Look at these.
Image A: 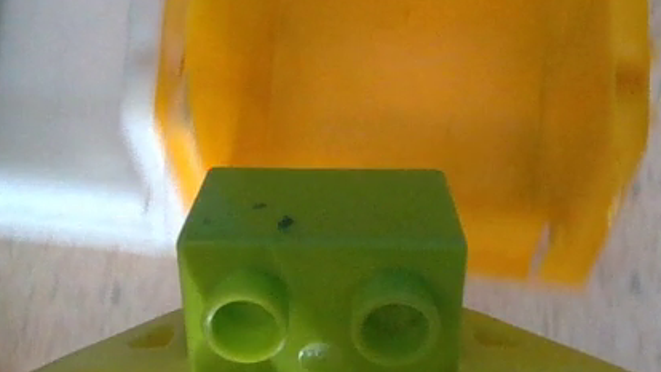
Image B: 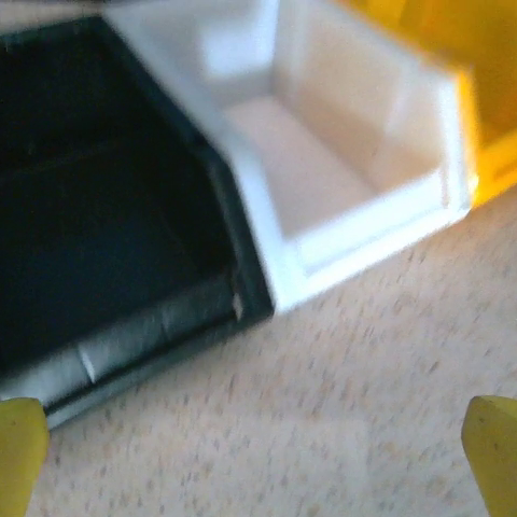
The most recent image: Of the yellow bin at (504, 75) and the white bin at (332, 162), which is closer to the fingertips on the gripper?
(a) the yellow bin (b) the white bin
(b)
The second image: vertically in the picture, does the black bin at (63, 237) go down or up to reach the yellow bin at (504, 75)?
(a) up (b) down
(a)
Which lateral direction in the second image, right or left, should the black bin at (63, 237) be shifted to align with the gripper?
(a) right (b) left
(a)
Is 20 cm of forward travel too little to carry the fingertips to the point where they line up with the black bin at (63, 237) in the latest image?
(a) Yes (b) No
(b)
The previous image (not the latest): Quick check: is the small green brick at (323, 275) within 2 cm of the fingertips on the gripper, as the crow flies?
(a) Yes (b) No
(b)
